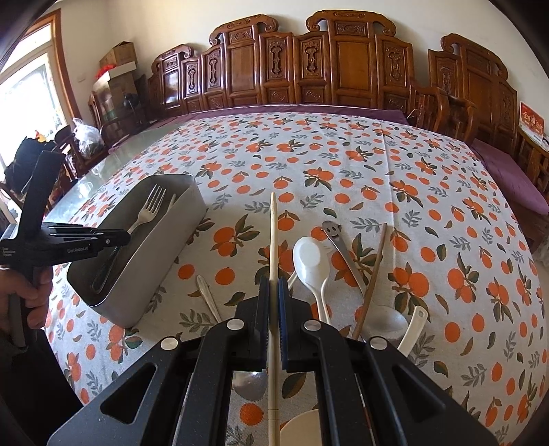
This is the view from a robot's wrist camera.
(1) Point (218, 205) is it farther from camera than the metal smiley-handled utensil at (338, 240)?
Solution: Yes
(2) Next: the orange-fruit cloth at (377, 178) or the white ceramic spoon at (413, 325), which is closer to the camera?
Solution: The white ceramic spoon
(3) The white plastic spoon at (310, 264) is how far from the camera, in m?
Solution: 0.178m
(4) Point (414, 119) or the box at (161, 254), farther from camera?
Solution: Point (414, 119)
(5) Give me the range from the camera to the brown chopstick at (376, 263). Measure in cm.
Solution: 19.4cm
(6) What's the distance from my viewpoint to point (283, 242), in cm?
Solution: 23.2cm
